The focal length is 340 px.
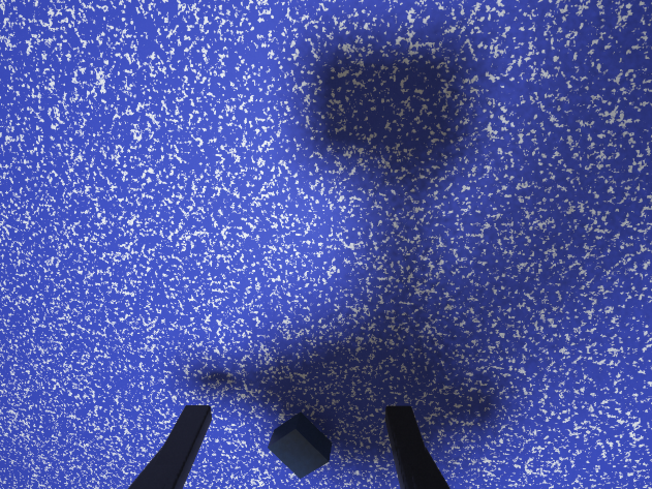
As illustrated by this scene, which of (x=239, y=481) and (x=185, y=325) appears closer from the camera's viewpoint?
(x=185, y=325)

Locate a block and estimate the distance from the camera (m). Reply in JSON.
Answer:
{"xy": [300, 446], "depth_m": 0.143}

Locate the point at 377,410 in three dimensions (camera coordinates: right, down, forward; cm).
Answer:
(2.1, 7.0, 14.3)

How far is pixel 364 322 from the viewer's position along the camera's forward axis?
13.3cm

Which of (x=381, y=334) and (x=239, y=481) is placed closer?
(x=381, y=334)

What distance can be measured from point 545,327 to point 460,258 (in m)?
0.040

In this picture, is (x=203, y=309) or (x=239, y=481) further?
(x=239, y=481)

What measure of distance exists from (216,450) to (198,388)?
0.115 feet

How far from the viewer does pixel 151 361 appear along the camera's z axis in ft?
0.507

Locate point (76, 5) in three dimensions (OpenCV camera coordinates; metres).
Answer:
(-0.085, -0.081, 0.116)

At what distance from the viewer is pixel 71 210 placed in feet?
0.456

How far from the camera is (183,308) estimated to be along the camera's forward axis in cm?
14.4

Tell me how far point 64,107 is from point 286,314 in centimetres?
11.4

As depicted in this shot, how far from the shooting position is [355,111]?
11.2 cm

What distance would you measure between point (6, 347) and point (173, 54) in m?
0.163

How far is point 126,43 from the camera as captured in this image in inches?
4.61

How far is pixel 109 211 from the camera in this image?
136 millimetres

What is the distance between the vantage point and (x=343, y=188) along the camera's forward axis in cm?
12.0
